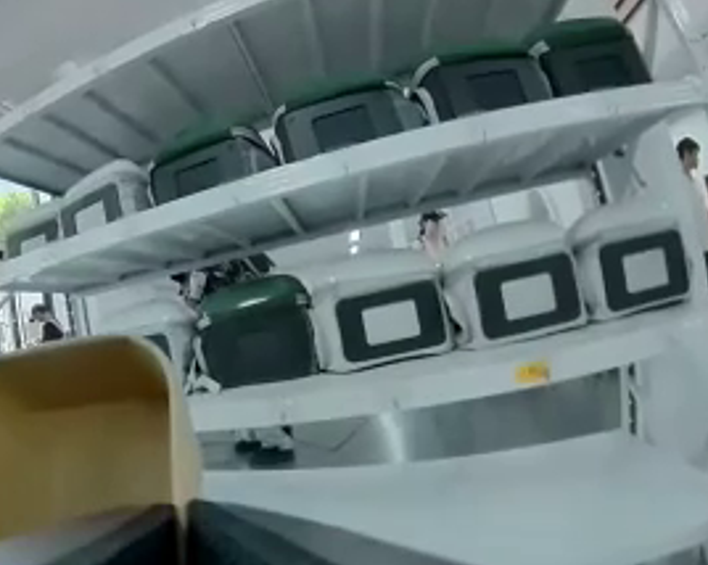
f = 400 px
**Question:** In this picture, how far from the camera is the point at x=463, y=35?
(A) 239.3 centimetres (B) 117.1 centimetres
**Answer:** B

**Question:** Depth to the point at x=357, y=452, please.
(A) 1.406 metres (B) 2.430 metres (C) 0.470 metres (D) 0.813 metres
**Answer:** B

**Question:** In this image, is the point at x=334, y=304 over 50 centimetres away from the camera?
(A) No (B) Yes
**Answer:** B

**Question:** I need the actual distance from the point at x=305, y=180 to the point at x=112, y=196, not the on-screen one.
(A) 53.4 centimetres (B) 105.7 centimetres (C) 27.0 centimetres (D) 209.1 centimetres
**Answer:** A

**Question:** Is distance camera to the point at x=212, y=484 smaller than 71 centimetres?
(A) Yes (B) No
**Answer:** B

